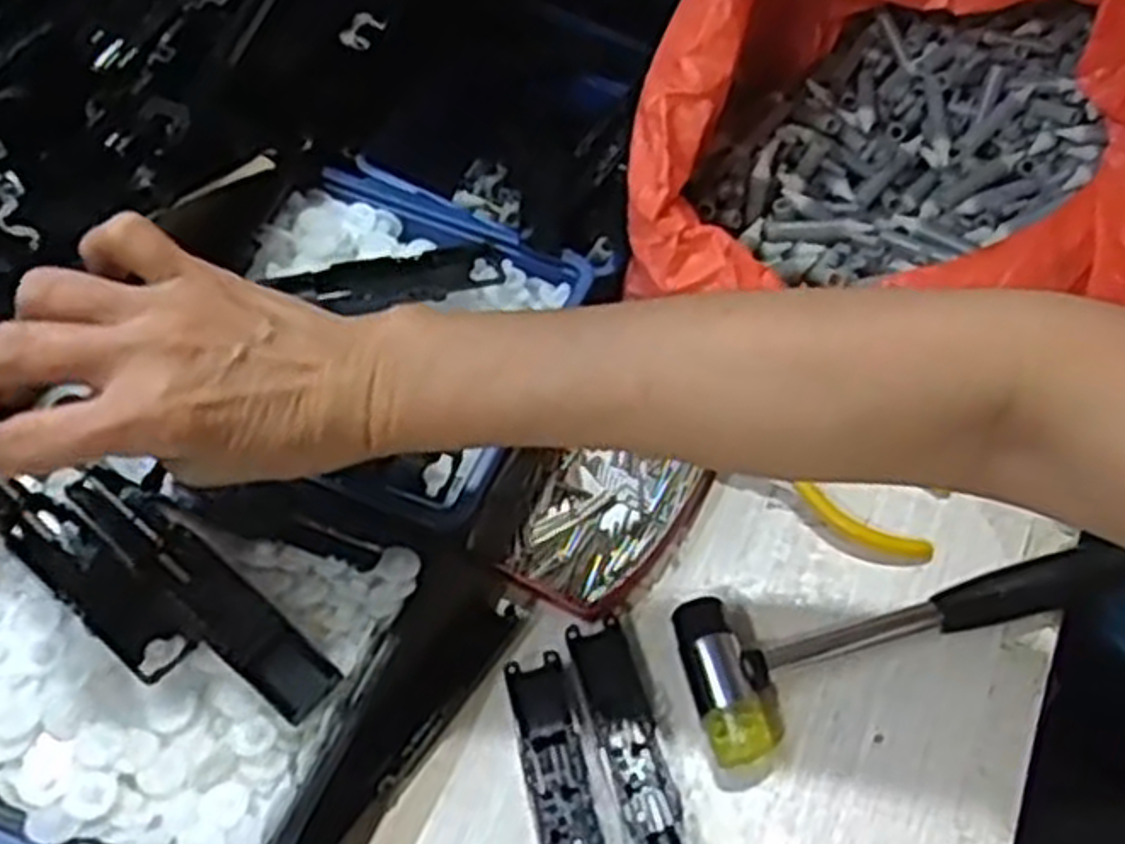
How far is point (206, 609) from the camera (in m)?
0.395
